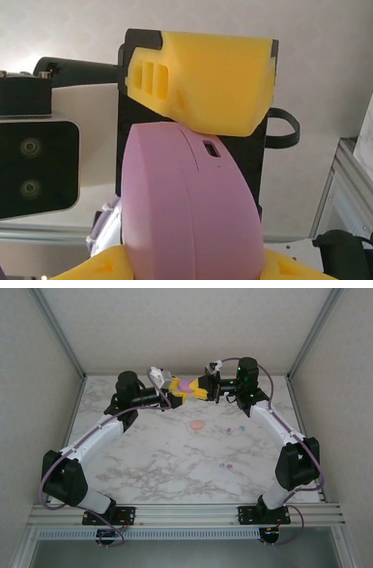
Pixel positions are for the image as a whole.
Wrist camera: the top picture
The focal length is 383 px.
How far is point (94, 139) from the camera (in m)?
0.178
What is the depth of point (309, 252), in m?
0.531
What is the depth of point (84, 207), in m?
0.874
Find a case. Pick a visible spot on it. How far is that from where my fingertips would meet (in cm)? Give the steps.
Where the fingertips would meet: at (192, 269), depth ~ 9.3 cm
Case: at (182, 218), depth ~ 7.3 cm
Forward = object depth - fingertip depth = 7.3 - 9.3 = -2.0 cm
Right of the fingertips ~ -0.2 cm
Down from the fingertips ~ -1.7 cm
Total distance = sqrt(forward**2 + right**2 + down**2) = sqrt((-2.0)**2 + (-0.2)**2 + (-1.7)**2) = 2.6 cm
